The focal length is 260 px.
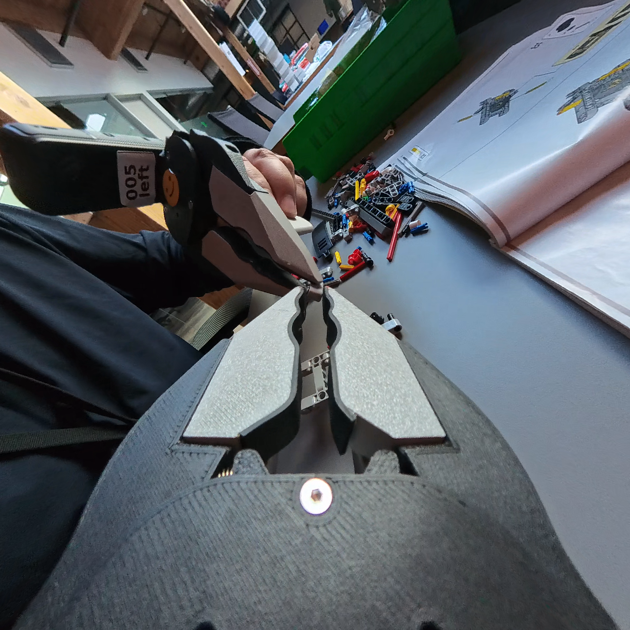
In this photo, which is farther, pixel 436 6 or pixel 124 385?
pixel 436 6

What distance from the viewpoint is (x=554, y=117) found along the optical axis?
17.2 centimetres

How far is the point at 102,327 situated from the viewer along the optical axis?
301 mm

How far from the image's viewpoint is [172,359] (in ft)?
1.112

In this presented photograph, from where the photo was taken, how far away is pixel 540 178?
150 millimetres

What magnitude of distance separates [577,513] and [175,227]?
27.1 centimetres

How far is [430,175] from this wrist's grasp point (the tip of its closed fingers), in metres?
0.197

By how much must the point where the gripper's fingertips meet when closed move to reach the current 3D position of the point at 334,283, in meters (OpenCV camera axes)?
(0.021, -0.020, 0.131)

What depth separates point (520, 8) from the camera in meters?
0.344

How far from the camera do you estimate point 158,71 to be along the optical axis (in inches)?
181.73

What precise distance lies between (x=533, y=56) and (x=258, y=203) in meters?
0.333

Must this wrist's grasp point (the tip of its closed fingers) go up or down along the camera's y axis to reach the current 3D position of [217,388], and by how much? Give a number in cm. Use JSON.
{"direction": "down", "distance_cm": 3.5}

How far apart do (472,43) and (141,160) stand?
50.4 cm

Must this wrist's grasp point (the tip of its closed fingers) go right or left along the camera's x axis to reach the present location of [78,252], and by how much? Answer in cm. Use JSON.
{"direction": "left", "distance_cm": 30.1}

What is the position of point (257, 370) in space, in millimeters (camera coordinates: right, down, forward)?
(-18, 17, 83)

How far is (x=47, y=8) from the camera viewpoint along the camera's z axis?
311.7 cm

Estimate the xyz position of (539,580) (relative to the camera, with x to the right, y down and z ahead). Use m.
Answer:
(0.034, 0.041, 0.041)

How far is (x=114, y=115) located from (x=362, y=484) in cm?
518.6

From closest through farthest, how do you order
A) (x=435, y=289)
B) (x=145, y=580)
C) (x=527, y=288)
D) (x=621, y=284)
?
1. (x=145, y=580)
2. (x=621, y=284)
3. (x=527, y=288)
4. (x=435, y=289)

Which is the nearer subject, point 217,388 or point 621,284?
point 217,388

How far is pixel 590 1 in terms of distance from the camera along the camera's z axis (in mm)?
250

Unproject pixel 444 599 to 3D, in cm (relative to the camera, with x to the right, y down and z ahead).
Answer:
(1.9, 4.2, 3.9)

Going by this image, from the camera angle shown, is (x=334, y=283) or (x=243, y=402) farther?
(x=334, y=283)

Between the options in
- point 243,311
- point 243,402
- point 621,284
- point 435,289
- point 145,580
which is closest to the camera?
point 145,580

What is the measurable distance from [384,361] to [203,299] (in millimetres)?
1117

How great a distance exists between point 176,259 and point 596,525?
0.457m

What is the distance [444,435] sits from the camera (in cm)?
6.5
